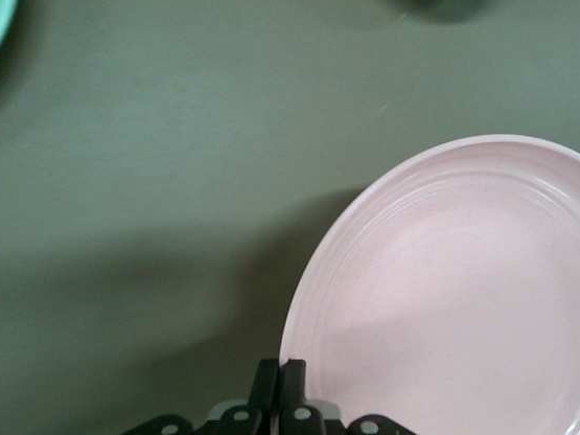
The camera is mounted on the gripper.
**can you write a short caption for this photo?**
a gripper closes in on the rim of a pale pink plate.

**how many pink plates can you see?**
there's just one pink plate.

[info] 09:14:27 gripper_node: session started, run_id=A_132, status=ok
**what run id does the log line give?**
the run id is A_132.

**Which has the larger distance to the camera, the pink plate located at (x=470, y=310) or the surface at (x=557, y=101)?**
The surface at (x=557, y=101)

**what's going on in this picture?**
a black gripper is at the edge of a light pink plate on a grey-green surface, with shadows to the left and a bit of something teal in the top left corner.

